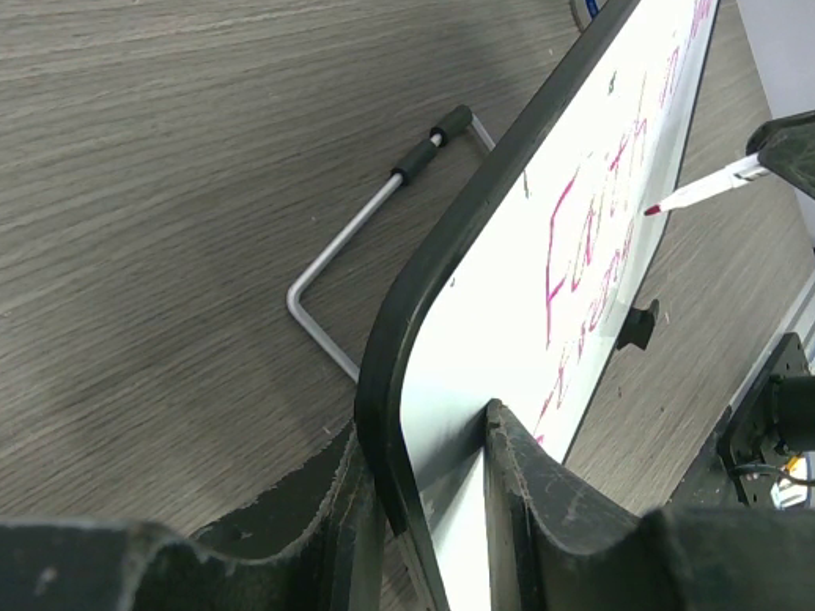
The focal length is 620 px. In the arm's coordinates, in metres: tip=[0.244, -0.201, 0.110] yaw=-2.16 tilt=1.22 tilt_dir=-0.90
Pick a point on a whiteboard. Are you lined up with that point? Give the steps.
Whiteboard: at (510, 303)
Where the gripper would land if lowered vertically: (259, 440)
Gap right in the image ≈ 0.001 m
Gap up in the image ≈ 0.022 m
Image right, in the arm's axes = (cos(yaw), sin(yaw)) = (cos(-2.16), sin(-2.16)) = (-0.556, -0.831)
Image up, in the arm's axes = (-sin(yaw), cos(yaw)) = (0.831, -0.556)
Move = gap right × image right + gap up × image up = 0.001 × (-0.556, -0.831) + 0.022 × (0.831, -0.556) = (0.018, -0.013) m
Target = tip + move = (0.244, -0.201) + (0.018, -0.013) = (0.262, -0.214) m
Distance to move = √(0.018² + (-0.013)²) = 0.022 m
Lined up (within 0.02 m)? 0.022 ≥ 0.02, so no
